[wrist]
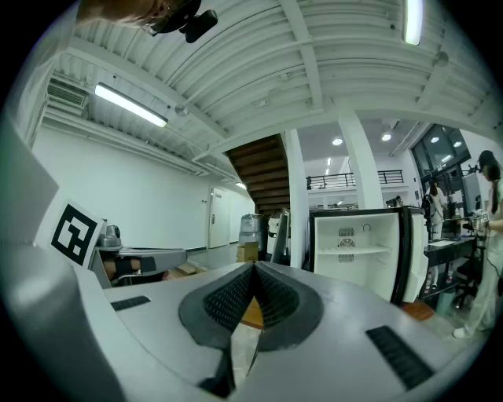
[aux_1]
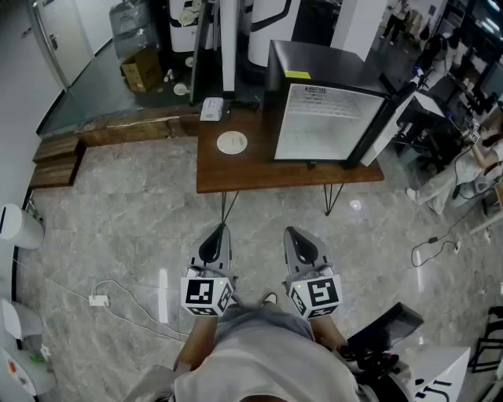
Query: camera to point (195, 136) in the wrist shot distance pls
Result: 254 centimeters
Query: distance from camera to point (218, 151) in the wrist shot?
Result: 284 centimeters
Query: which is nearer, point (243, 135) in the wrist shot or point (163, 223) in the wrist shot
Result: Point (243, 135) in the wrist shot
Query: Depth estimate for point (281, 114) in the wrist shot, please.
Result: 192 centimeters
